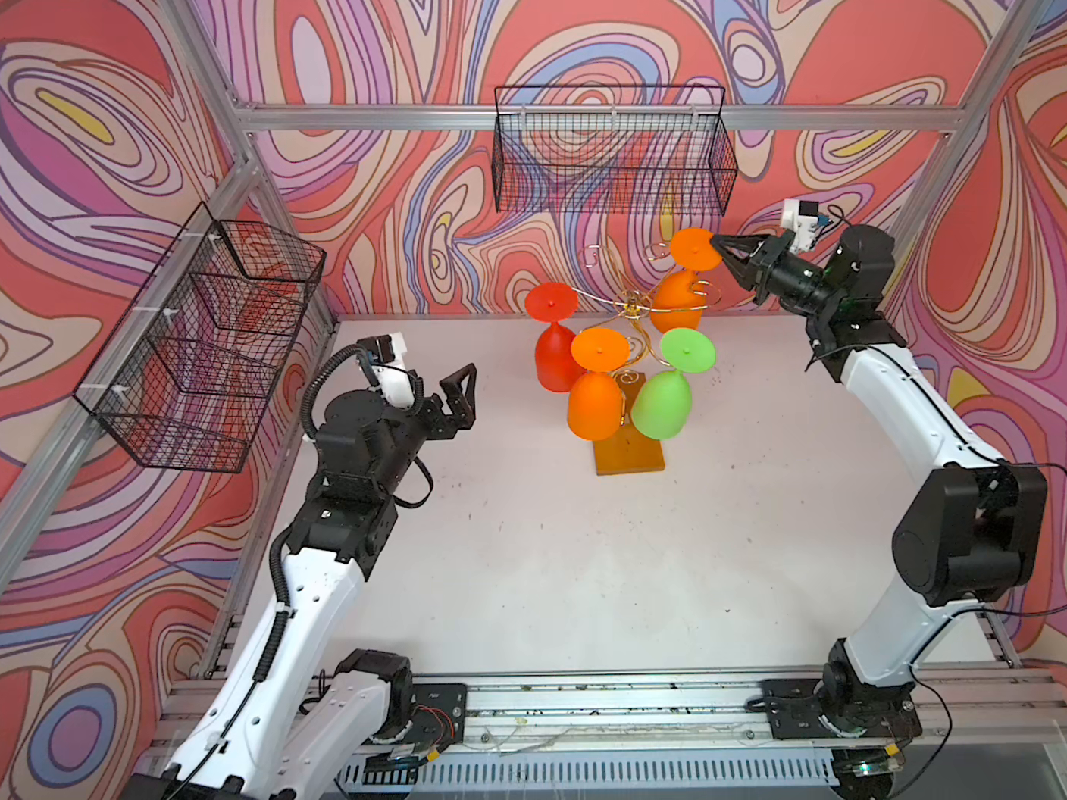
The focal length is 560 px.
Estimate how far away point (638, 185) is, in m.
1.059
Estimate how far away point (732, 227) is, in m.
1.135
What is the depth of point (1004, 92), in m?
0.880
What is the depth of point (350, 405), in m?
0.551
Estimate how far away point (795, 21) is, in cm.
85.4
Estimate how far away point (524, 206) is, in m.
1.090
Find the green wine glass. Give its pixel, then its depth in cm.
(661, 403), 80.0 cm
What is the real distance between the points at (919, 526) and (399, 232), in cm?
99.2
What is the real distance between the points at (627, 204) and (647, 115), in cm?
21.4
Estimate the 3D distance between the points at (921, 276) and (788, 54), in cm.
49.8
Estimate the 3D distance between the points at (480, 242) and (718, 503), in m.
0.682
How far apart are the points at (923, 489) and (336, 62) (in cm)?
98.2
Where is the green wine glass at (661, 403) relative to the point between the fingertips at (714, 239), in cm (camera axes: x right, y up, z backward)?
-7.2, -23.2, -1.5
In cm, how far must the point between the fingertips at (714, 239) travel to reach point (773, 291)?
11.4
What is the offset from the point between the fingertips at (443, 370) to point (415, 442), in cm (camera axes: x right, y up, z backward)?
-0.8, -8.2, 10.6
